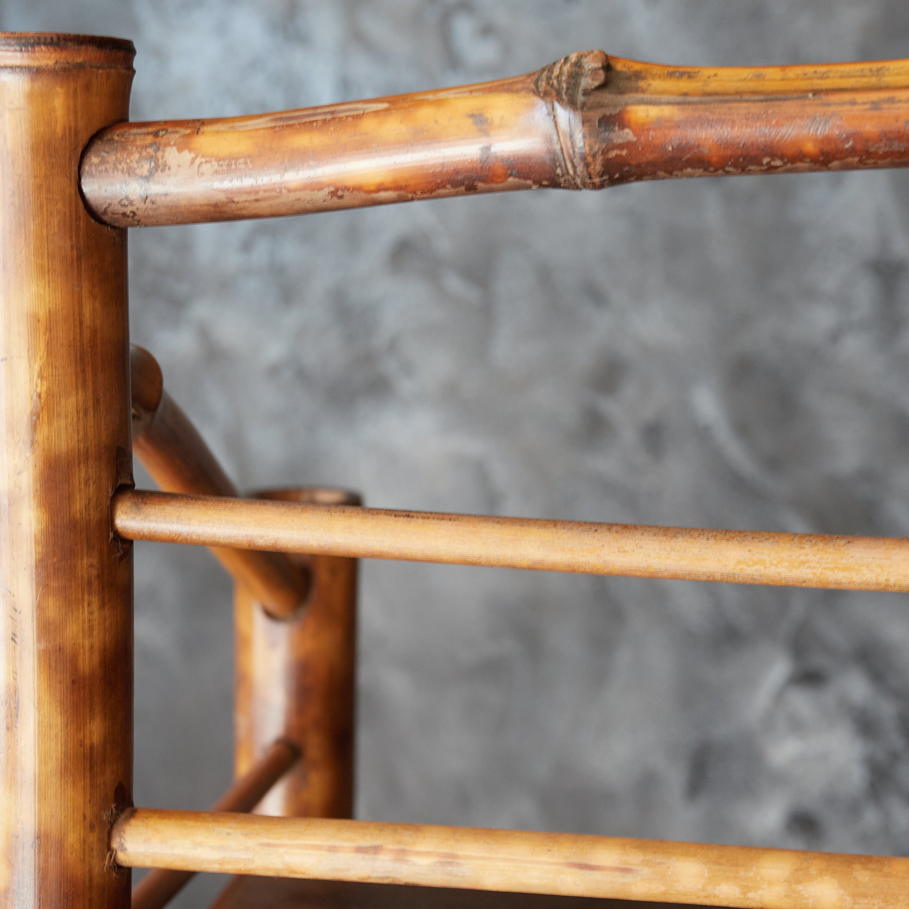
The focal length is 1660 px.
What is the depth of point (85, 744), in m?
0.470
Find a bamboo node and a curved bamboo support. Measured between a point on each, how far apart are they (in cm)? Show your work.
Bamboo node: pixel (573, 77), depth ≈ 42.5 cm
Curved bamboo support: pixel (203, 478), depth ≈ 60.7 cm
Offset in the image plane ≈ 16.1 cm
Depth offset = 60.7 - 42.5 = 18.2 cm
Distance = √(offset in the image plane² + depth offset²) = √(16.1² + 18.2²) = 24.3 cm
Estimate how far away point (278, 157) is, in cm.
44.5
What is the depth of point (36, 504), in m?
0.462
